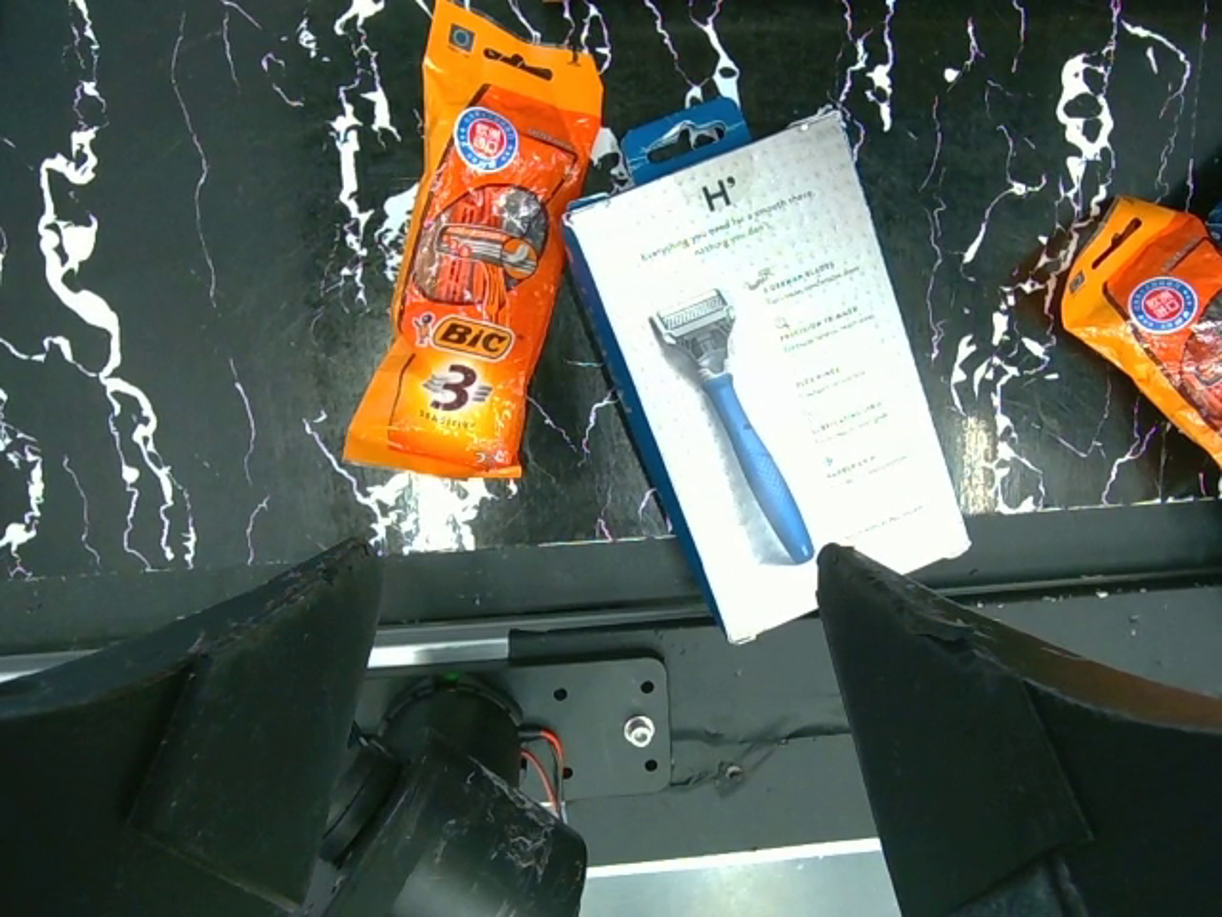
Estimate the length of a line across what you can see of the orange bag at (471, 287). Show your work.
Actual size ≈ 17.6 cm
Opposite edges: (434, 472), (522, 43)
Apparent size = √((522 − 434)² + (472 − 43)²) = 438 px
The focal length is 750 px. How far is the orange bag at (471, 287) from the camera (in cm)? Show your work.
Depth = focal length × actual size / apparent size = 750 × 17.6 / 438 = 30.1 cm
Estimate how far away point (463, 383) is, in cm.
29.8
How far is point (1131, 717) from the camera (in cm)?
6.7
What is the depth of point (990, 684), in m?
0.086
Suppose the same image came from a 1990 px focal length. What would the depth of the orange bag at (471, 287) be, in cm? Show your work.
Depth = focal length × actual size / apparent size = 1990 × 17.6 / 438 = 80.0 cm
